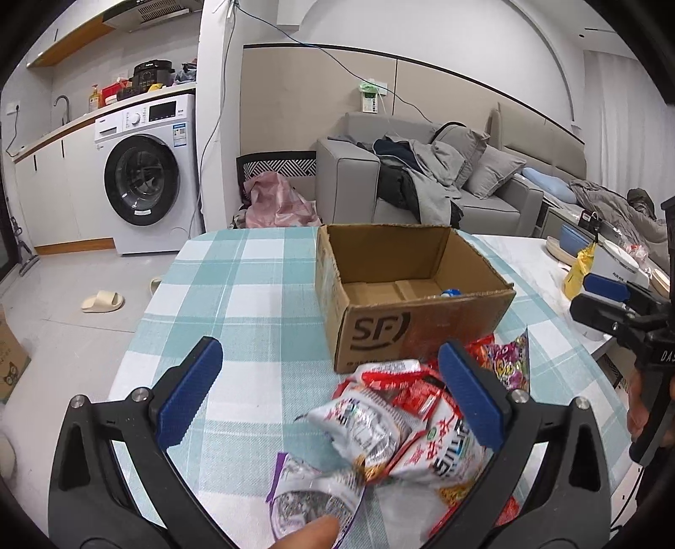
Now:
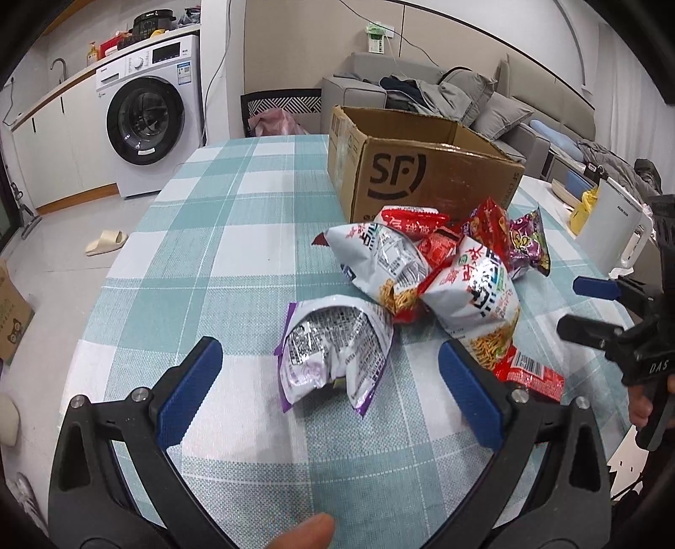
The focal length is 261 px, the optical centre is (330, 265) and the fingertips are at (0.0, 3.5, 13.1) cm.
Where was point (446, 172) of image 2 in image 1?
[431, 320]
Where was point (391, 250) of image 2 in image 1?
[364, 432]
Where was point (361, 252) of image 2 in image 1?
[338, 430]
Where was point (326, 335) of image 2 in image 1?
[306, 501]
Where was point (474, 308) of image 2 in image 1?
[435, 476]
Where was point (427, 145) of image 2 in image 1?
[411, 303]
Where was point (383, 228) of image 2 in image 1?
[360, 407]
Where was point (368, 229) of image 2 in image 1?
[345, 411]
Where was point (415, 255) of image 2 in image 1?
[389, 424]
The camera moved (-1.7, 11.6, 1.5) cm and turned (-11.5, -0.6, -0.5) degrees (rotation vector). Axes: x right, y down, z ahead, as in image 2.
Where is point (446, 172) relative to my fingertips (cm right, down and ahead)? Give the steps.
Match in image 1: (431, 320)
Lens distortion: too large to triangulate
Depth by eye ≈ 26.9 cm
Right of the camera ≈ 13.5 cm
Down from the camera ≈ -10.8 cm
Offset = (right, down, depth) − fingertips = (13.5, -10.8, 26.9) − (0.0, 3.5, 13.1) = (13.5, -14.3, 13.8) cm
Between the fingers? no
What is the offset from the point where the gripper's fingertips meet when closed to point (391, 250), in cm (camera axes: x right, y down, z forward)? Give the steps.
Match in image 1: (364, 432)
Lens distortion: too large to triangulate
Depth by eye ≈ 20.5 cm
Right of the camera = (x − centre x) × depth / focal length = (391 − 330) × 20.5 / 261 = 4.8 cm
Down from the camera = (y − centre y) × depth / focal length = (250 − 265) × 20.5 / 261 = -1.2 cm
Offset = (right, down, depth) − fingertips = (4.8, -1.2, 20.5) − (0.0, 3.5, 13.1) = (4.8, -4.7, 7.4) cm
Between the fingers? no
